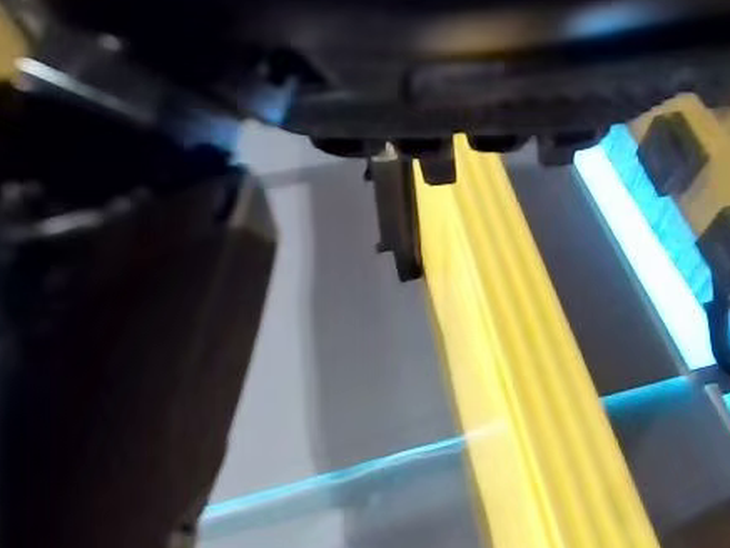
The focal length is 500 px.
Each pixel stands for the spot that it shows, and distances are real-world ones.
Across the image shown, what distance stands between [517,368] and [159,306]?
0.222m

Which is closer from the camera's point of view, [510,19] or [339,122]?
[510,19]

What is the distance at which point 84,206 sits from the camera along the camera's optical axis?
0.154 ft

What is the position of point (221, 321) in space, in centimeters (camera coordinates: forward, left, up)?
(6.6, 1.8, -0.6)

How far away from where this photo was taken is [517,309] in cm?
26.3

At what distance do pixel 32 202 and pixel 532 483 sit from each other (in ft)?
0.763

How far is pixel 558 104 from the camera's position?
6.4 centimetres

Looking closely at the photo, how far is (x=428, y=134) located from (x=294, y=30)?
3.3 centimetres

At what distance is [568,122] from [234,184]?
1.88 inches

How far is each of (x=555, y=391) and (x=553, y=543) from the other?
0.065 meters

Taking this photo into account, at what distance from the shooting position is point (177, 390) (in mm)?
64

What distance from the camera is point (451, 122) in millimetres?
71

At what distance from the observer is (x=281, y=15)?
1.95 inches

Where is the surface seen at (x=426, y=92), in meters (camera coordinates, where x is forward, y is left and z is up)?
(0.061, -0.008, 0.023)

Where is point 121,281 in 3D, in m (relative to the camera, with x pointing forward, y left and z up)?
(0.051, 0.023, -0.001)

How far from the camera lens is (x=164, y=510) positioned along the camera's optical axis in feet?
0.228

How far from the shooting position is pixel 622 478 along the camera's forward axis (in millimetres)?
223

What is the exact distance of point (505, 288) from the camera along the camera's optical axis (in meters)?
0.270

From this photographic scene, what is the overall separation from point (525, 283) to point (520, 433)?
0.079 meters
